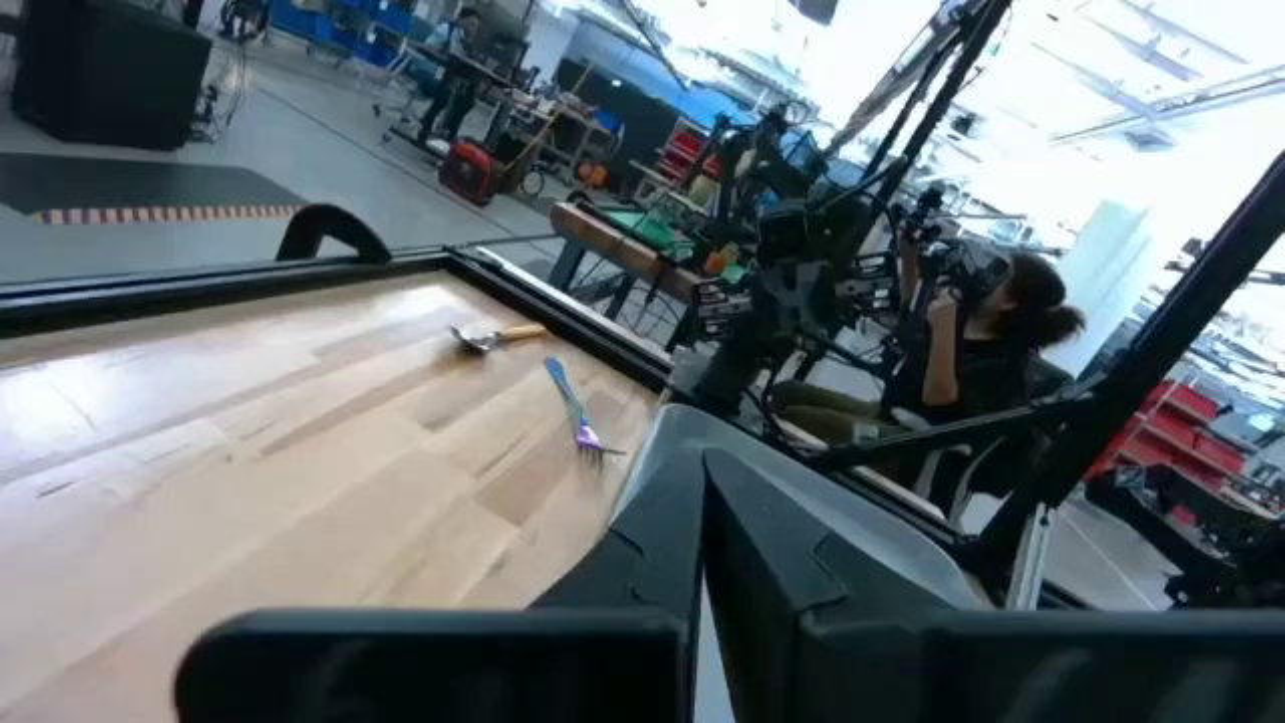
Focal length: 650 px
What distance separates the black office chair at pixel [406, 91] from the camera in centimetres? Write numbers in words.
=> five hundred forty-two centimetres
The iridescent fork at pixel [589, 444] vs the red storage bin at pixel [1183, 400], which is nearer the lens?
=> the iridescent fork
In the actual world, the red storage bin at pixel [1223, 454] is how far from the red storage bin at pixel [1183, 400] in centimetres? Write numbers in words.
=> forty-two centimetres
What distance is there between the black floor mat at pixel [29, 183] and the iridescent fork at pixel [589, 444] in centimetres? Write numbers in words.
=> two hundred seventy-one centimetres
